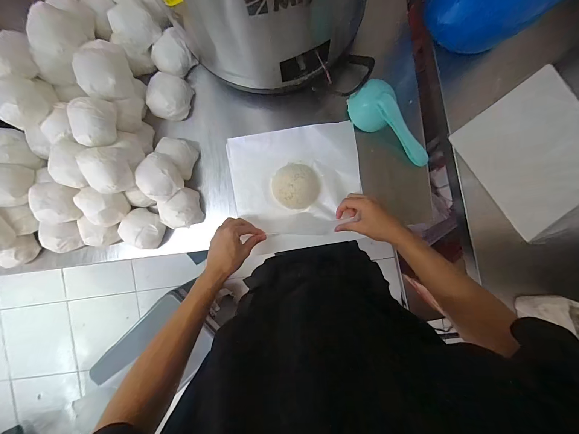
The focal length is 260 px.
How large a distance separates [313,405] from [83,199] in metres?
0.545

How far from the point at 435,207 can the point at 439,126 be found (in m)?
0.181

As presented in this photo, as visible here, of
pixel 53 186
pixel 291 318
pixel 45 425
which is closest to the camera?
pixel 291 318

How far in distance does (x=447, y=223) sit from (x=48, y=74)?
0.886 metres

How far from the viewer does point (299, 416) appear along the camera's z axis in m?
0.390

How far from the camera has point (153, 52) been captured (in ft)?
1.782

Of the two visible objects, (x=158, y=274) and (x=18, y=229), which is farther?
(x=158, y=274)

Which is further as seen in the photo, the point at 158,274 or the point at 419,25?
the point at 158,274

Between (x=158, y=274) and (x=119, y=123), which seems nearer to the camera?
(x=119, y=123)

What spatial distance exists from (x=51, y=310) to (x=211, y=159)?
1763 millimetres

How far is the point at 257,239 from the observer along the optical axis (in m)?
0.509

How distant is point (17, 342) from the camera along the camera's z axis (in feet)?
5.059

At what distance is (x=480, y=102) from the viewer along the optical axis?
59.2 cm

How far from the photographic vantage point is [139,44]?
0.507 m

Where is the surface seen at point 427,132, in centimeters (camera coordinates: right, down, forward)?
(31.8, -19.5, 60.6)

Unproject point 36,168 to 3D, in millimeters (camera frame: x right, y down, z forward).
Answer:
(-526, -101, 546)

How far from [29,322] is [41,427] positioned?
0.599 meters

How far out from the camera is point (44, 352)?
1601 mm

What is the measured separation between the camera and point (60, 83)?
0.535m

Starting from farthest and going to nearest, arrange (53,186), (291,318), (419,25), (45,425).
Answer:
(45,425), (419,25), (53,186), (291,318)

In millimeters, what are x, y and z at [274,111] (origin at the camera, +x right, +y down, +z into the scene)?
(-33, -236, 588)

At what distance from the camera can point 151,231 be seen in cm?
54.1

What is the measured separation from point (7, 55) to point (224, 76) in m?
0.389
